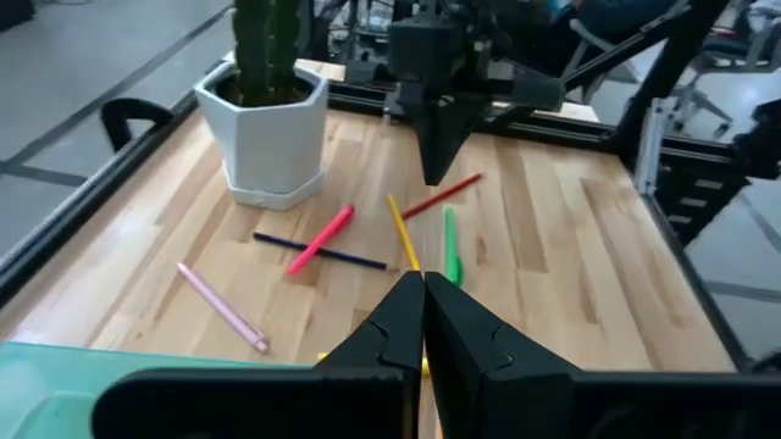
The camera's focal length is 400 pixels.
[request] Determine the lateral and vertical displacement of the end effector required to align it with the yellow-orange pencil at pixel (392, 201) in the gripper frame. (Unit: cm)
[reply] 1.3 centimeters to the left, then 9.9 centimeters down
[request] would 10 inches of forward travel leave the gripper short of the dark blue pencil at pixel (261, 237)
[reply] yes
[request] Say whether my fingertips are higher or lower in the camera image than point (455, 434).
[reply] higher
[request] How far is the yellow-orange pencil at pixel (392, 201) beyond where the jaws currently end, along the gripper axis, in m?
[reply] around 0.413 meters
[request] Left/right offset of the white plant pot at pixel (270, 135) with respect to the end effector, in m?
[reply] 0.146 meters to the left
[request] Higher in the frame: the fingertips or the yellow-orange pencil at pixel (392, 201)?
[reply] the yellow-orange pencil at pixel (392, 201)
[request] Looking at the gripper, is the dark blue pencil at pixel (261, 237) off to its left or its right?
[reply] left
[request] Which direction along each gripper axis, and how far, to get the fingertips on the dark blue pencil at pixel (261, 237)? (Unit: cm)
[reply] 16.4 centimeters to the left, then 11.7 centimeters down, then 32.9 centimeters forward
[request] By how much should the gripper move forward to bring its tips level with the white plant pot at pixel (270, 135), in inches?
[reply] around 13.5 inches
